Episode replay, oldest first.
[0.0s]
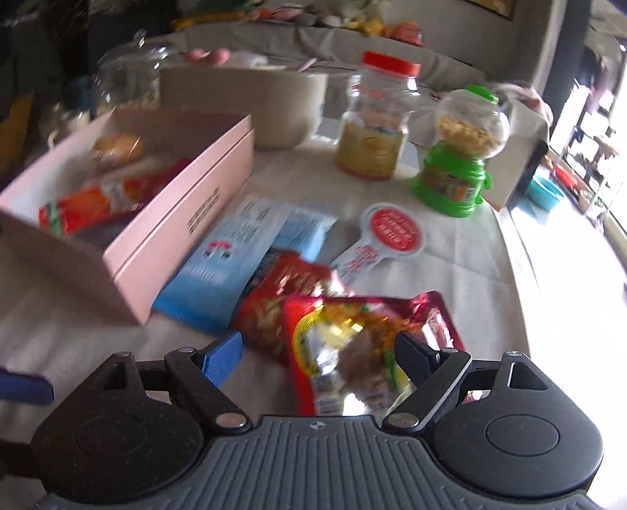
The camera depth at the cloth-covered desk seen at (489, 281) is 23.4 centimeters.
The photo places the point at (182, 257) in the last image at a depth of 20.5 centimeters.
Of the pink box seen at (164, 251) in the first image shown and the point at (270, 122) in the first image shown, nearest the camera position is the pink box seen at (164, 251) in the first image shown.
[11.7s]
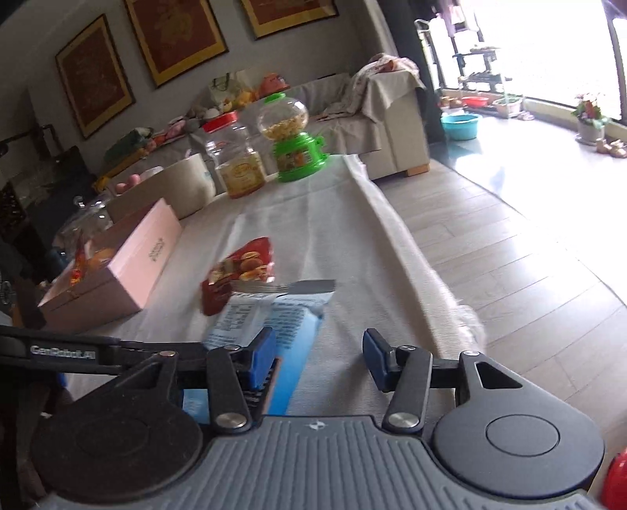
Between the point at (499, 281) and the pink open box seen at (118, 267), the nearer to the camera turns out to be the pink open box seen at (118, 267).
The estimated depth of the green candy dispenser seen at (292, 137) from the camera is 44.8 centimeters.
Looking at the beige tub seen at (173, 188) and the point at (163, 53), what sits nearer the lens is the beige tub seen at (173, 188).
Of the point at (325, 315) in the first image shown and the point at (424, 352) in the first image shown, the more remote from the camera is the point at (325, 315) in the first image shown.
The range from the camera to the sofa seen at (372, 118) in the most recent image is 140.8 centimeters.
